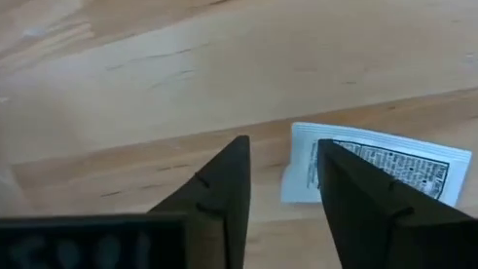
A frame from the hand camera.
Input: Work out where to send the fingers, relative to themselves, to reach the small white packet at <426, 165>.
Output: right: 0.058 m, down: 0.014 m, forward: 0.013 m
